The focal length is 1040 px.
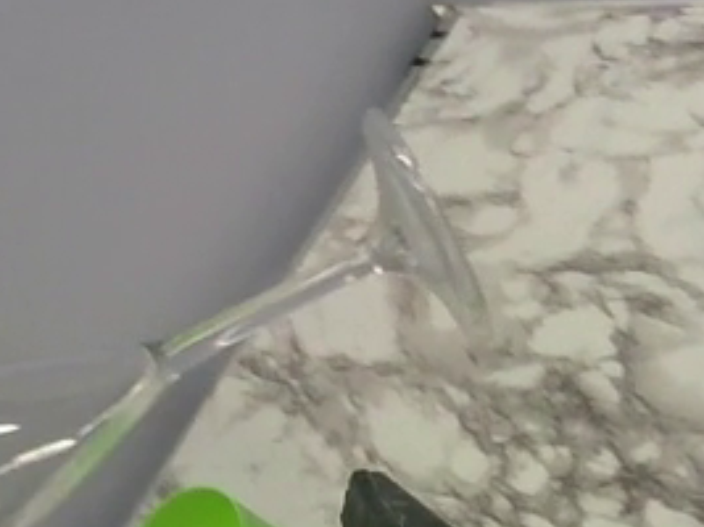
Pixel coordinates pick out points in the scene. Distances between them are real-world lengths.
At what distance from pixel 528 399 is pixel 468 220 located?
0.168m

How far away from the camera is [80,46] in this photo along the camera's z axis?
0.756 metres

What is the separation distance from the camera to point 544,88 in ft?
2.675

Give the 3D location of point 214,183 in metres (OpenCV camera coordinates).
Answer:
(-0.115, -0.066, 0.857)

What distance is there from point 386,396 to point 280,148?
266 mm

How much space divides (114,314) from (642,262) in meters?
0.394

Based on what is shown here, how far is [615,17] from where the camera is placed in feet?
2.680

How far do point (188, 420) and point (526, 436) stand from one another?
328mm

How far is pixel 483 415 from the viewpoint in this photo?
0.678 meters

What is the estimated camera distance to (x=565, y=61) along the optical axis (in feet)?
2.687

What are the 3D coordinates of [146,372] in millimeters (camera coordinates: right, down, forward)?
(-58, 31, 286)

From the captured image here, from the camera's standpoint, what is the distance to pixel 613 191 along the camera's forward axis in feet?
2.376

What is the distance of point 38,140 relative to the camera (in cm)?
74.6

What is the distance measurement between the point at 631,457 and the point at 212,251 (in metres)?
0.397

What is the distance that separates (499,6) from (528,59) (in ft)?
0.265

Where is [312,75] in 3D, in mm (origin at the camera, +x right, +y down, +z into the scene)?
(-37, -159, 906)

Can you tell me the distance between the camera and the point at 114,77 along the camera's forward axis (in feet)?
2.559

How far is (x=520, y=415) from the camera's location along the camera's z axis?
26.09 inches
